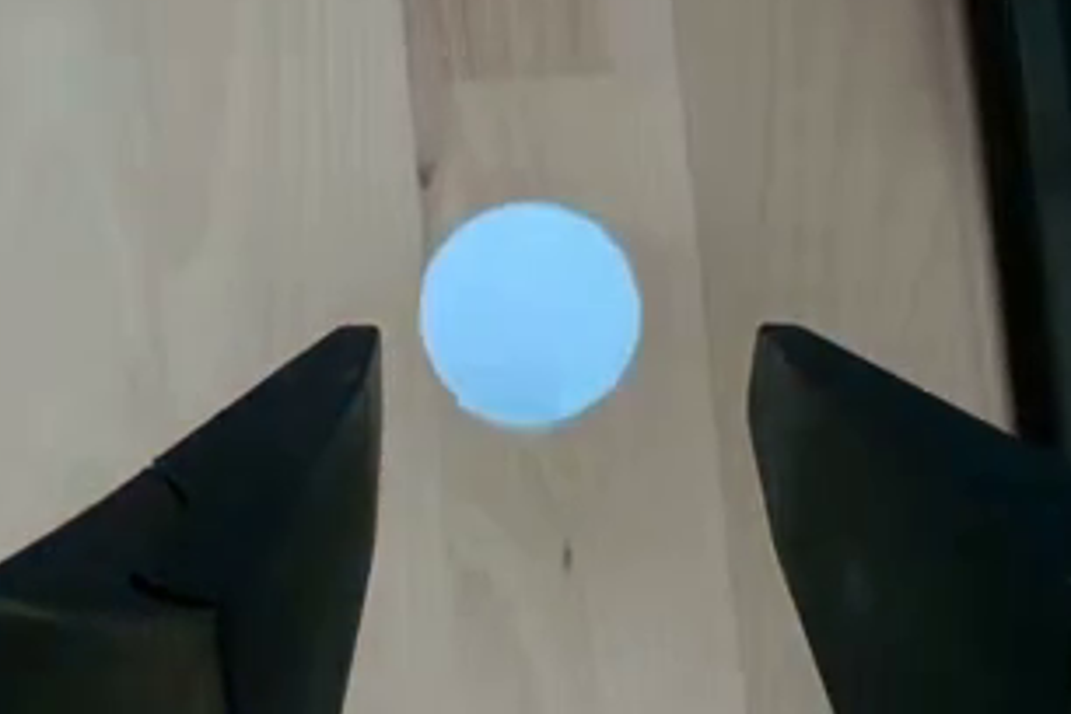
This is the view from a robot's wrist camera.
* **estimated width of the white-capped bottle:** 26 millimeters.
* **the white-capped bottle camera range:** 135 millimeters.
